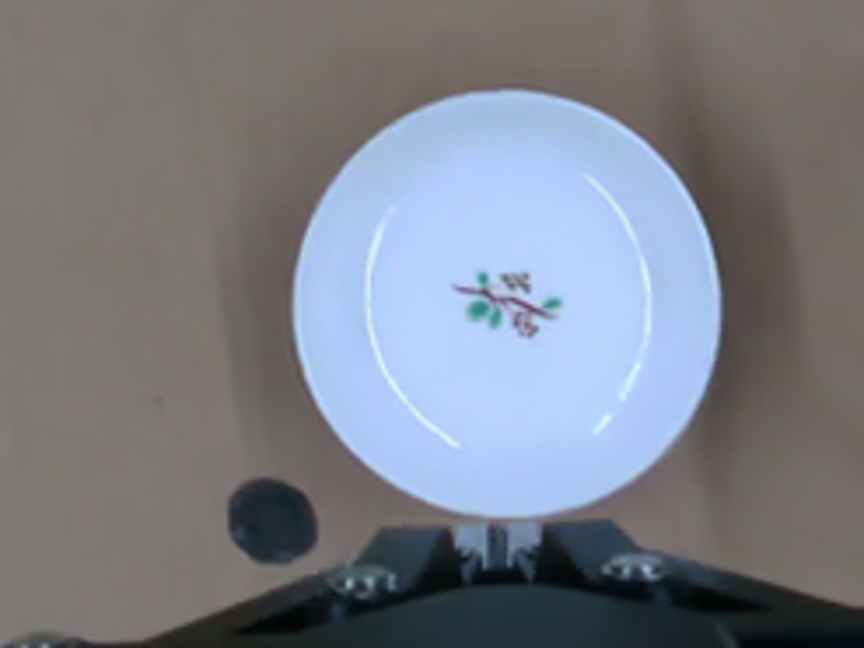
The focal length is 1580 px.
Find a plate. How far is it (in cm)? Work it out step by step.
Pixel: (505, 302)
Edges: (295, 304), (718, 304)
Size in pixels = 718 - 295 = 423 px
Physical size: about 10.3 cm
Depth = focal length * physical size / size in pixels = 1580 * 10.3 / 423 = 38.5 cm
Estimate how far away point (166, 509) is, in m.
0.40
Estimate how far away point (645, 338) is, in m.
0.39
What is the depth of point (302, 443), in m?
0.40
